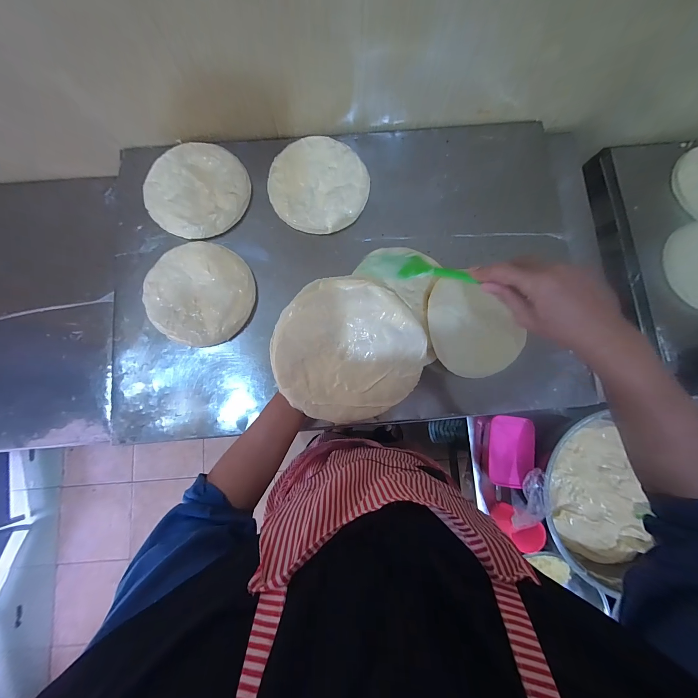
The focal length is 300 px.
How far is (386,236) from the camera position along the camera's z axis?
2.009ft

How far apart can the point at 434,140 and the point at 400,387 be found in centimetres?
56.6

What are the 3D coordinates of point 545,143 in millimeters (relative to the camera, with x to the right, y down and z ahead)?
(419, -438, 631)

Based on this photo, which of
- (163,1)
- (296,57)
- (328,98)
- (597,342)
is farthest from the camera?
(328,98)

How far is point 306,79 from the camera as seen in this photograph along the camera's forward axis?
523 mm

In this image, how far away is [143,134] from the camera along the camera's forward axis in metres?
0.60

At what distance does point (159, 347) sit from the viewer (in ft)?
1.83

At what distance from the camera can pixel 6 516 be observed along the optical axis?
1213mm

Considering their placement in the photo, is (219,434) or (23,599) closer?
(219,434)

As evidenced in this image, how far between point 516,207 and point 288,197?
0.46 metres

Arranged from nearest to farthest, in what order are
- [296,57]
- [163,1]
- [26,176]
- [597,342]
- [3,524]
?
[597,342]
[163,1]
[296,57]
[26,176]
[3,524]

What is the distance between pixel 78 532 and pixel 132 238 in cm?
140.8

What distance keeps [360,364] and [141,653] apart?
30.0 centimetres

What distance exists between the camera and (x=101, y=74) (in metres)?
0.50

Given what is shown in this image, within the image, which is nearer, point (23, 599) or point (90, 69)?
point (90, 69)

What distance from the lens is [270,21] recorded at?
439mm

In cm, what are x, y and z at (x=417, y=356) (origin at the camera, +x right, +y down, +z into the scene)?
(9.5, 1.0, 40.7)

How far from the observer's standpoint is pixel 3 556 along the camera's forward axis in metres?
1.20

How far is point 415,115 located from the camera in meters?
0.62

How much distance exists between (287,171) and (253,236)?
15.2cm

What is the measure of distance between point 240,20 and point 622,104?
0.81 meters

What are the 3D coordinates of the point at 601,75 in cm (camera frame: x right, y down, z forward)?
(46.5, -50.5, 54.7)
